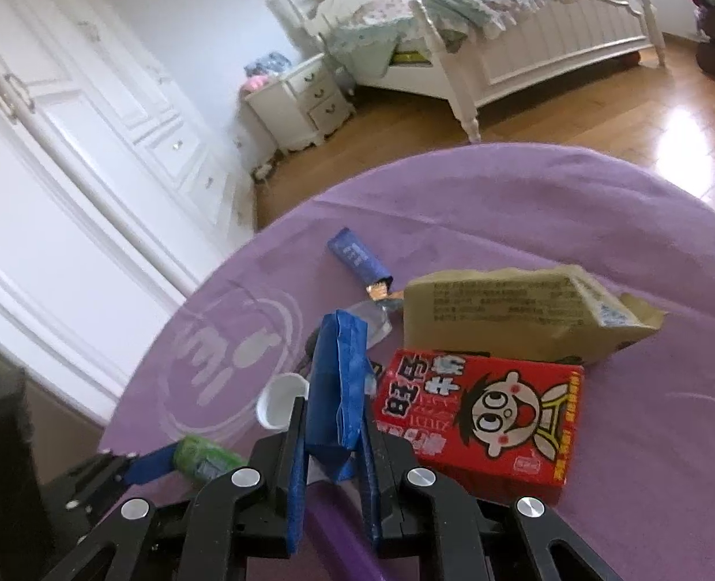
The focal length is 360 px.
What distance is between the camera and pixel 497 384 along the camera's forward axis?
0.416 feet

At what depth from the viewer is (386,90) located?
271.6 centimetres

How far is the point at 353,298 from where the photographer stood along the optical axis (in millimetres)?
255

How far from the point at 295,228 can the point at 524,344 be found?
272mm

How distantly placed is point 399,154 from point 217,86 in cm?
157.9

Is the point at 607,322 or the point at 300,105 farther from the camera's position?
the point at 300,105

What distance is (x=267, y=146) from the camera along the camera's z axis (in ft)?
8.653

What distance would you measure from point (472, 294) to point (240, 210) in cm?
173.0

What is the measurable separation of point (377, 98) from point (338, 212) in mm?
2792

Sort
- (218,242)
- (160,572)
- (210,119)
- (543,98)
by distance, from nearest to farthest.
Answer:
(160,572) → (218,242) → (543,98) → (210,119)

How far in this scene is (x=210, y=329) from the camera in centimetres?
31.3

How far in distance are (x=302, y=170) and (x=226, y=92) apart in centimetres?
96.4

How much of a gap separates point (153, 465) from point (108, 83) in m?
1.379

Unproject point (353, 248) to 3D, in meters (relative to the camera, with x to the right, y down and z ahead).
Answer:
(-0.003, -0.033, 0.280)

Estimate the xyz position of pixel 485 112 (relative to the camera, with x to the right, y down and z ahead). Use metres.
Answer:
(0.703, -0.969, 1.673)

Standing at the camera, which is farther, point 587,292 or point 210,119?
point 210,119

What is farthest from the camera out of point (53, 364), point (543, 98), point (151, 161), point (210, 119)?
point (210, 119)

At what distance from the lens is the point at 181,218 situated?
3.255 ft

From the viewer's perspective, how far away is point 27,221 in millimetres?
411

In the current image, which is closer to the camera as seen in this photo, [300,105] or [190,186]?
[190,186]

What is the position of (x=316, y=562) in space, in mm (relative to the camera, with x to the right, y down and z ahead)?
(-17, 129, 134)

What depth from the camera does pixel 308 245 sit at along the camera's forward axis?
330 millimetres

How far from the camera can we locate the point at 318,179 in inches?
79.77
